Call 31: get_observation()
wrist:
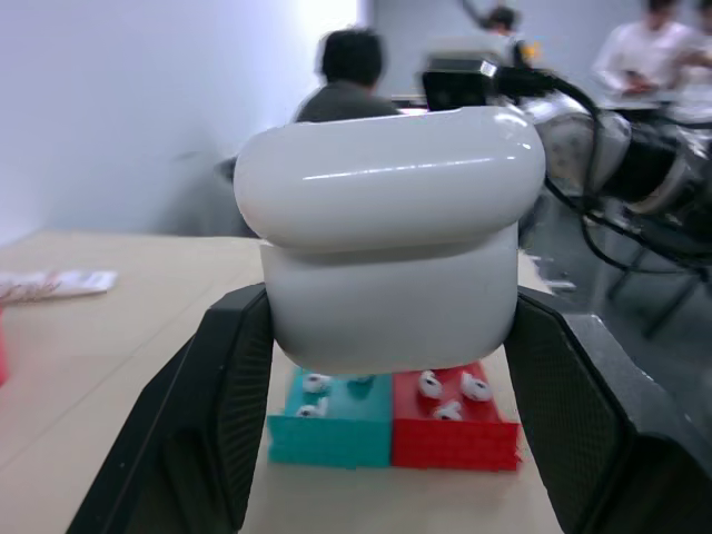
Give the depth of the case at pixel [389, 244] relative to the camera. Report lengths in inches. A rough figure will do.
Approx. 3 in.
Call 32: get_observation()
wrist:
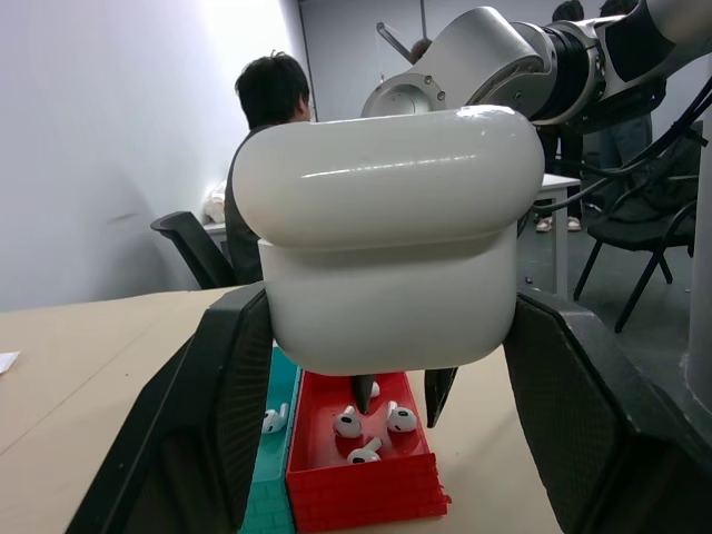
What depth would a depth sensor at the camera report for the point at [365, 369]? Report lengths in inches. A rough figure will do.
Approx. 4 in.
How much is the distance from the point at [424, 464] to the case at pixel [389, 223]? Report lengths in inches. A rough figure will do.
Approx. 7 in.
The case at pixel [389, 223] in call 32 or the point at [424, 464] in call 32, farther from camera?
The point at [424, 464] in call 32.
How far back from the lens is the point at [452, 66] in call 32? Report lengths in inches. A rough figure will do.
Approx. 10 in.
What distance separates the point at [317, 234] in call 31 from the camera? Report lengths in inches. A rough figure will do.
Approx. 3 in.
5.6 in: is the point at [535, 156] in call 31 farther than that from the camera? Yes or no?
No.
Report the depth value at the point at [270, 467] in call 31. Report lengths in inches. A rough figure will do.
Approx. 11 in.
